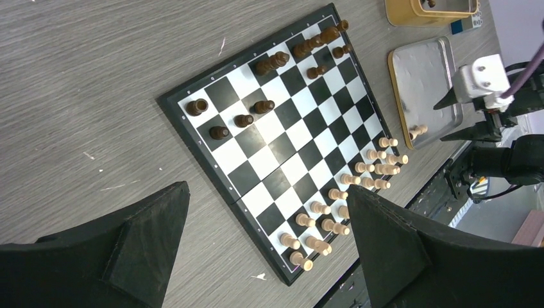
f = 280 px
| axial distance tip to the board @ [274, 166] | 13.2 cm. |
